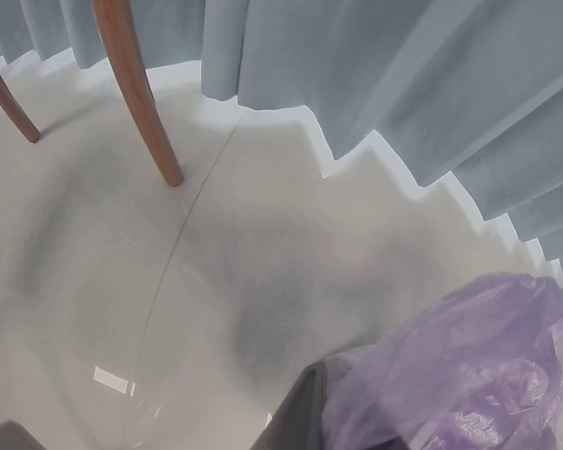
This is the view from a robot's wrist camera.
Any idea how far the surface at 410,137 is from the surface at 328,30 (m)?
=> The distance is about 0.242 meters.
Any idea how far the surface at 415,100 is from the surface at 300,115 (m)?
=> The distance is about 0.224 meters.
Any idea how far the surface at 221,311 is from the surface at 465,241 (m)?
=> The distance is about 0.524 meters.
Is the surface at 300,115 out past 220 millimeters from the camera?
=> Yes
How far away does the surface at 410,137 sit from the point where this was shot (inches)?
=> Its depth is about 15.3 inches.
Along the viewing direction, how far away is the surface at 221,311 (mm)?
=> The camera is 296 millimeters from the surface at 221,311.
